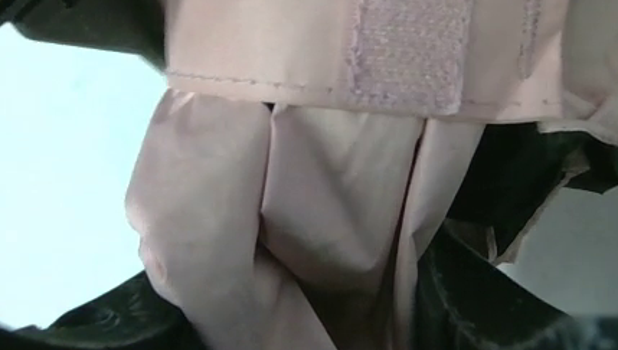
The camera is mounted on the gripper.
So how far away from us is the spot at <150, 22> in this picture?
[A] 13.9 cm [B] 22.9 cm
A
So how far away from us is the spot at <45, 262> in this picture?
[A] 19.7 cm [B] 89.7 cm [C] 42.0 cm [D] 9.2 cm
C
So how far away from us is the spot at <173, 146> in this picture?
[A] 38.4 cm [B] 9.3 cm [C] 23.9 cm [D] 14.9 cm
B
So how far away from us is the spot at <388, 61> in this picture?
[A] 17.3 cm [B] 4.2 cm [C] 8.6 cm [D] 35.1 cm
C
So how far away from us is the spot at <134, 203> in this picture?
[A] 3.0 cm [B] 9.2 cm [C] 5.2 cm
B
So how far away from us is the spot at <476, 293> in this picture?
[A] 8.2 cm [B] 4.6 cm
A
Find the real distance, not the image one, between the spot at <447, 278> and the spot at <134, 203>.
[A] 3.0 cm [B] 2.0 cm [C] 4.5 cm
C
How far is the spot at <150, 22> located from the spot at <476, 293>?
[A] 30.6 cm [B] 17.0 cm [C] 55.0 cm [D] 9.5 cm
D
